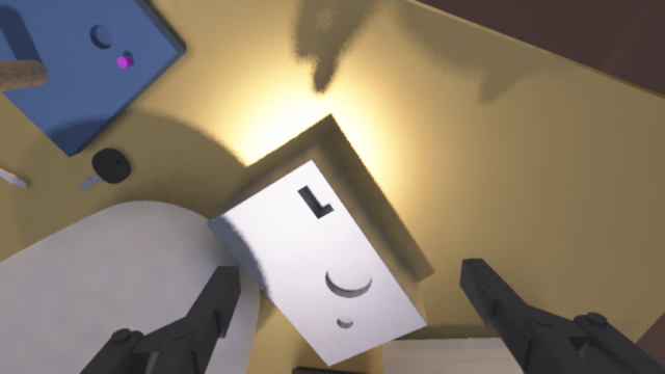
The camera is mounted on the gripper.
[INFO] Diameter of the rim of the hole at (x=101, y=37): 1.4 centimetres
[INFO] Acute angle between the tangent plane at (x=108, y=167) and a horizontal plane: 0°
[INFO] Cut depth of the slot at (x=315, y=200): 1.1 centimetres
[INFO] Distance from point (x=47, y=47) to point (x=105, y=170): 8.6 centimetres
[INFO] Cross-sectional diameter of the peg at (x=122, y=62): 0.6 centimetres
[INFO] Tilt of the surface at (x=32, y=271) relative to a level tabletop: 89°
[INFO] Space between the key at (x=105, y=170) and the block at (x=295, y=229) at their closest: 7.5 centimetres
